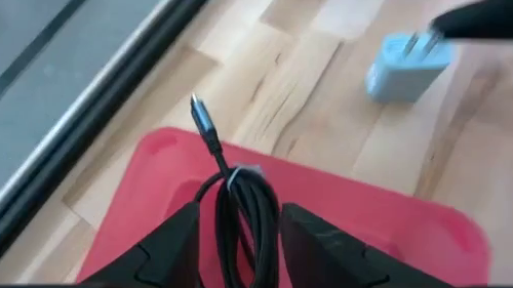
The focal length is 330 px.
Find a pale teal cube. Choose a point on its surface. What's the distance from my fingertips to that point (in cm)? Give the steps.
Where the fingertips would meet: at (241, 217), depth ≈ 11.0 cm
Pale teal cube: at (405, 66), depth ≈ 21.8 cm
Ahead = object depth − fingertip depth = 21.8 − 11.0 = 10.8 cm
Right of the fingertips ≈ 11.9 cm
Down from the fingertips ≈ -8.1 cm
Straight-line distance = √(ahead² + right² + down²) = √(10.8² + 11.9² + (-8.1)²) = 18.0 cm
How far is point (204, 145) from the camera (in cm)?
20.0
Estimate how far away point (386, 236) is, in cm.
21.8
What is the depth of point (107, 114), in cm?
27.9
